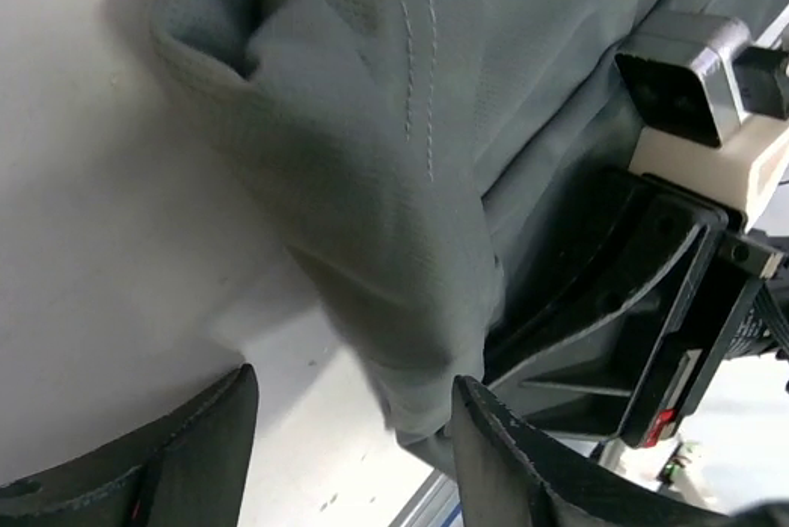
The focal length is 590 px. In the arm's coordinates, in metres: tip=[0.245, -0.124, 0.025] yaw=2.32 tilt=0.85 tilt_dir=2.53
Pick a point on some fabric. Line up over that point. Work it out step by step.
Fabric: pixel (411, 104)
Spot straight below the gripper: (294, 344)
Offset right in the picture ≈ 0.017 m
Offset up in the picture ≈ 0.067 m
Picture right, in the arm's axes = (cos(yaw), sin(yaw)) = (cos(2.32), sin(2.32)) = (-0.681, 0.732)
Picture up, in the arm's axes = (-sin(yaw), cos(yaw)) = (-0.732, -0.681)
Move = offset right × picture right + offset up × picture up = 0.017 × (-0.681, 0.732) + 0.067 × (-0.732, -0.681) = (-0.061, -0.033) m
New position = tip + move = (0.245, -0.124) + (-0.061, -0.033) = (0.184, -0.157) m
Distance to move = √((-0.061)² + (-0.033)²) = 0.069 m
Already lined up (within 0.02 m)? 0.069 ≥ 0.02, so no
